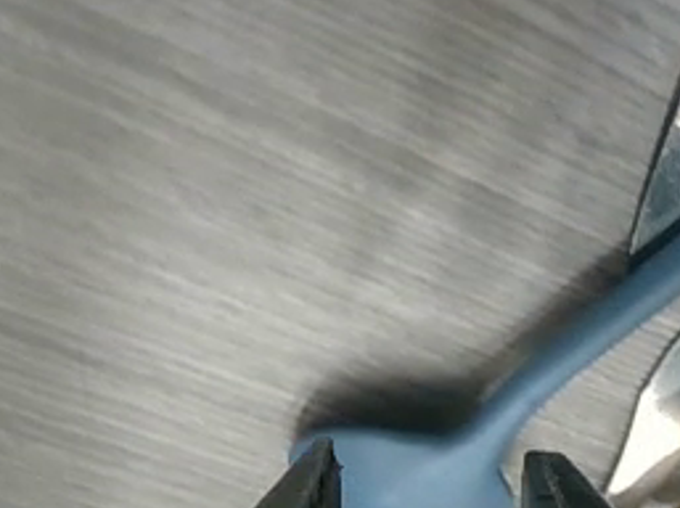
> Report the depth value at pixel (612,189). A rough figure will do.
14 centimeters
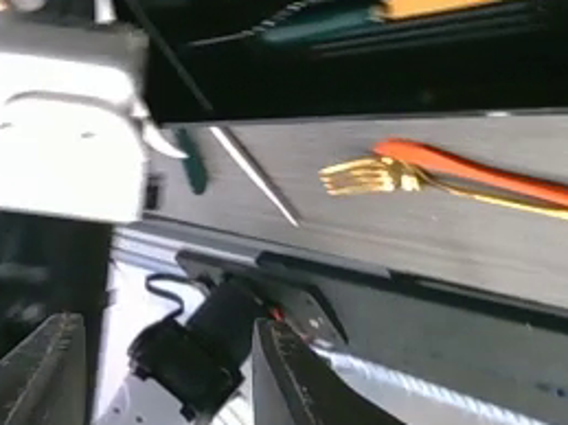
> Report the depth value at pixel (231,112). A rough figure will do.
44 centimeters
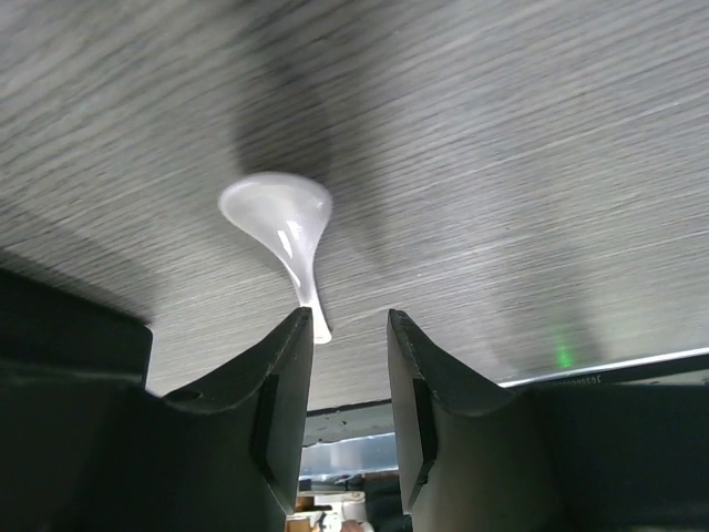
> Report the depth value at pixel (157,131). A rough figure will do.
9 centimeters
